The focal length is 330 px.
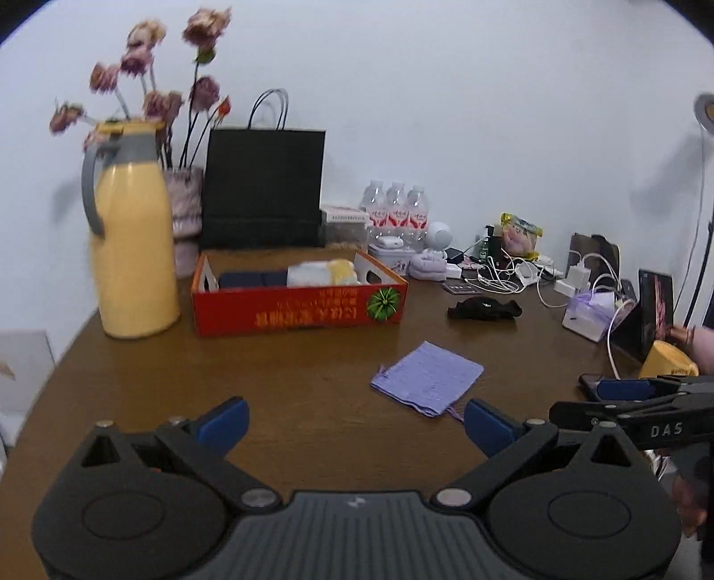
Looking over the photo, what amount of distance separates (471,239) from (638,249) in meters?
1.276

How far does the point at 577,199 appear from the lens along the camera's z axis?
104.9 centimetres

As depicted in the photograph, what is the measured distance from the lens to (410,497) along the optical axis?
0.060 metres

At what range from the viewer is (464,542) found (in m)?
0.046

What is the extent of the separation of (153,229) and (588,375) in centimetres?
66.2

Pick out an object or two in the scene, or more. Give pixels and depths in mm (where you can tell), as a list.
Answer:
- yellow jug (134, 254): 366 mm
- flat lilac cloth pouch (429, 377): 397 mm
- red cardboard box (299, 308): 464 mm
- black paper bag (263, 188): 627 mm
- dark blue pouch (252, 280)

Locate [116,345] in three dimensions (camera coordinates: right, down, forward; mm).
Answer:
(-347, 32, 380)

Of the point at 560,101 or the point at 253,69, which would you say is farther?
the point at 560,101

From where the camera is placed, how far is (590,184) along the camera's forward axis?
1.039 meters

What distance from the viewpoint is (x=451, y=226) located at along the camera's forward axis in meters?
0.930

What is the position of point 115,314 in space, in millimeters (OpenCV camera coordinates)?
(-348, -11, 382)

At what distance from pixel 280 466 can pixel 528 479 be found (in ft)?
0.787

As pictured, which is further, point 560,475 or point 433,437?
point 433,437

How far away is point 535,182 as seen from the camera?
0.955 metres

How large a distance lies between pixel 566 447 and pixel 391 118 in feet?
2.829

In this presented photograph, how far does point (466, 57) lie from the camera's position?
69.5 centimetres

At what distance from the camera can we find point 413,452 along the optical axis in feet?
0.952

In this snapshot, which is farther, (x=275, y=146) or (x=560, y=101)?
(x=560, y=101)
